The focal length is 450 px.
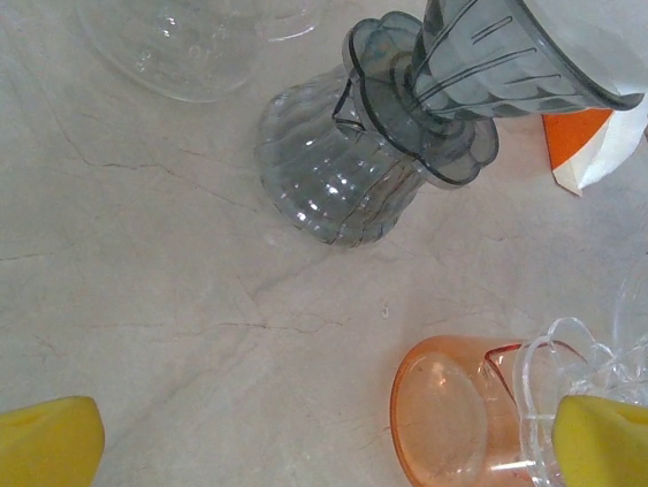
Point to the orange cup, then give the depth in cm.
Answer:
[457, 434], 28.9 cm

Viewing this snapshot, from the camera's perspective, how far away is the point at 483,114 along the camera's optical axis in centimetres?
19.2

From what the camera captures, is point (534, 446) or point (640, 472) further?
point (534, 446)

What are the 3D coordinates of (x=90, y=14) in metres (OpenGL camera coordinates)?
(-0.128, 0.126, -0.248)

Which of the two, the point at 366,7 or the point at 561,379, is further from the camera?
the point at 366,7

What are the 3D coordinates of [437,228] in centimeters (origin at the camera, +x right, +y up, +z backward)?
(8.9, 1.2, -35.2)

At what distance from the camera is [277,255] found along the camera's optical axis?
263mm

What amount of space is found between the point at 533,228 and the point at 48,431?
0.436 m

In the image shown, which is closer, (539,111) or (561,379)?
(539,111)

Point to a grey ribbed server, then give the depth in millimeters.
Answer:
[336, 168], 234 millimeters

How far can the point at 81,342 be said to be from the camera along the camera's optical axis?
0.193 metres

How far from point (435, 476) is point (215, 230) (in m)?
0.193

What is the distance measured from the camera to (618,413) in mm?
79

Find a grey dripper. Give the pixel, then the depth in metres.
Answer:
(503,42), 0.149 metres

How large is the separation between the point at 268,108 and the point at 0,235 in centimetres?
16.1

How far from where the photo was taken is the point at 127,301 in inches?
8.25

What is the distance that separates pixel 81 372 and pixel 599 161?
1.675 feet

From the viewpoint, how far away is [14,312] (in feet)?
0.602

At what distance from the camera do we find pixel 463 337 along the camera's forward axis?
32.6 cm

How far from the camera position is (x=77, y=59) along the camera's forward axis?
0.236 m
